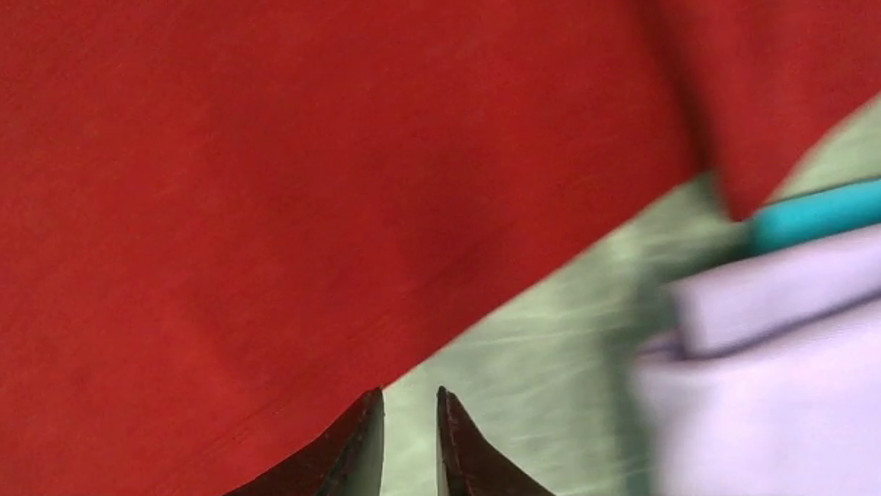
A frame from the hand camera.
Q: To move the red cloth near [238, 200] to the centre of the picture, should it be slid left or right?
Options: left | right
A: right
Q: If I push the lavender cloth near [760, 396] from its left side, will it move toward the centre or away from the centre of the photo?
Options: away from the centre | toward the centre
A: away from the centre
